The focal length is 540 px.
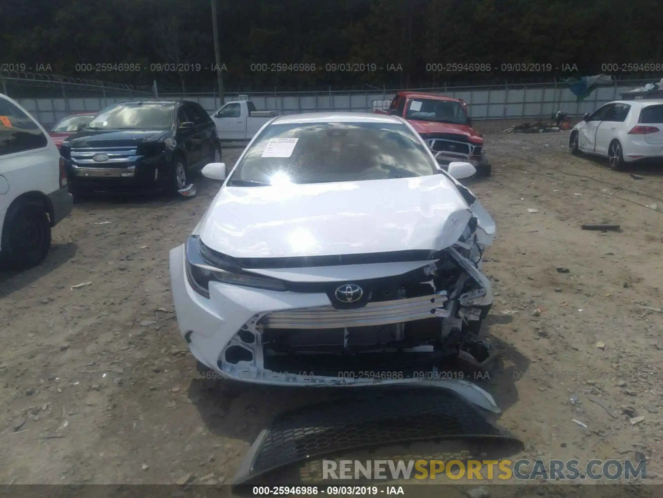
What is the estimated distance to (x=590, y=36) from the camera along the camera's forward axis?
4775cm

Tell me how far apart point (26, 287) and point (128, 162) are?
3.62 metres

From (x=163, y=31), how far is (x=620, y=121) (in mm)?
43370

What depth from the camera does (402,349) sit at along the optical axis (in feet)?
9.82

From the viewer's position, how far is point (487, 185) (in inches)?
409

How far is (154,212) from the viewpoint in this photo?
325 inches

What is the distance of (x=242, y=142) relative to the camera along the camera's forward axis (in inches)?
864

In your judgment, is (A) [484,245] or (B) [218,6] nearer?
(A) [484,245]

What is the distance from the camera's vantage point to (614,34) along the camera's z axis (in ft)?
159

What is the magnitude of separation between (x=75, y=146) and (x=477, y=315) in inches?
295

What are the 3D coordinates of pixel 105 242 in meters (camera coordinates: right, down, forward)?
(-2.80, -0.07, 6.64)

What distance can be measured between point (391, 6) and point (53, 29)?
29.6 m

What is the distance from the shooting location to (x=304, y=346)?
9.53 feet

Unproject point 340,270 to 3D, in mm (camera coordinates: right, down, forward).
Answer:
(47, 109, 2758)

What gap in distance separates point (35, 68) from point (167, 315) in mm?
51346

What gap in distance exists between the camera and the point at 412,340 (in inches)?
118

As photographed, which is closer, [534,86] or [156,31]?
[534,86]

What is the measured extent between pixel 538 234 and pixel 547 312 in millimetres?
2648

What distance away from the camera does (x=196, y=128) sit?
10.2 metres

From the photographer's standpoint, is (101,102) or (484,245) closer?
(484,245)

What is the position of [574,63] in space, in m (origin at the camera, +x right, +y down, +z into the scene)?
(21.49, -16.41, 47.56)

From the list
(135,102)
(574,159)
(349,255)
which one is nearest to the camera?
(349,255)

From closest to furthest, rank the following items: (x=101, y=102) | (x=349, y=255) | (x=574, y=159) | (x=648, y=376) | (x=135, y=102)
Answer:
(x=349, y=255)
(x=648, y=376)
(x=135, y=102)
(x=574, y=159)
(x=101, y=102)
